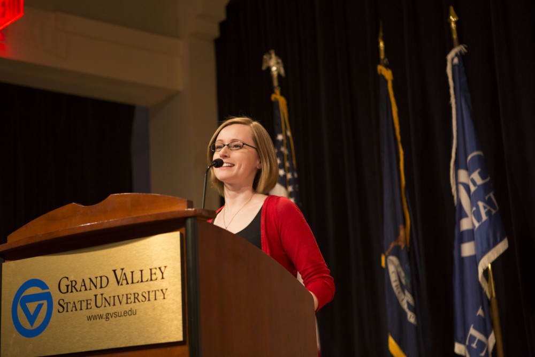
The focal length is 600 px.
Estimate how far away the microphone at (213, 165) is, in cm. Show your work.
Opposite edges: (221, 159), (201, 207)
Actual size across the view ≈ 17.4 cm
Size in the image = sqrt((221 - 201)^2 + (207 - 159)^2) = 52 px
Distance from the camera = focal length * actual size / size in the image = 600 * 17.4 / 52 = 200.8 cm
